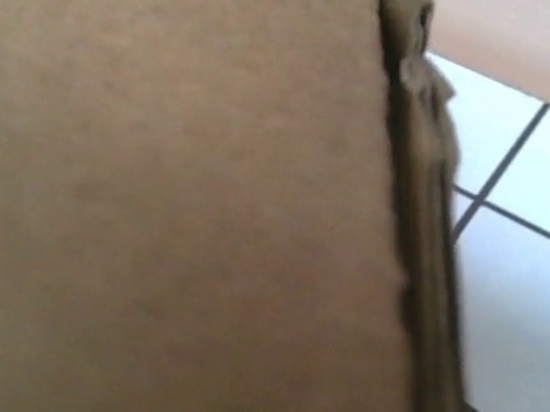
Which is more close to camera, the spot at (x=438, y=62) or the spot at (x=545, y=312)?
spot at (x=545, y=312)
Tell me how far into the scene the spot at (x=485, y=163) sits, measured from the camera. Report lengths in inches. Roughly is fine.
12
Checking: how far is the spot at (x=455, y=68) from my camera right now in inches? Roughly is fine.
14
What's the camera's distance to the spot at (x=500, y=377) in inches? Roughly is fine.
8
Would the spot at (x=459, y=219) be farther from the viewpoint than the spot at (x=477, y=65)? Answer yes or no.
no
